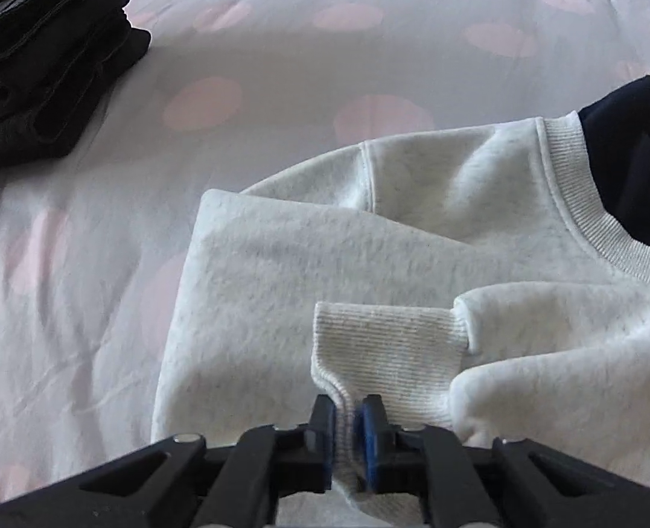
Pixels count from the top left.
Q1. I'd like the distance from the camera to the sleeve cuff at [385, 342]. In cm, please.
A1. 14.4 cm

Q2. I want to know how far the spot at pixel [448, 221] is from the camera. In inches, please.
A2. 8.7 in

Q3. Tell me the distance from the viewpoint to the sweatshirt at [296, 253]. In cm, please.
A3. 20.4 cm

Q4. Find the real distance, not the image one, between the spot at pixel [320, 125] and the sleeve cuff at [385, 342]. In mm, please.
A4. 205 mm

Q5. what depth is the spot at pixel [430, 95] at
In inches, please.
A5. 12.4 in

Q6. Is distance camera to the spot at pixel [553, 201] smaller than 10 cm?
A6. no

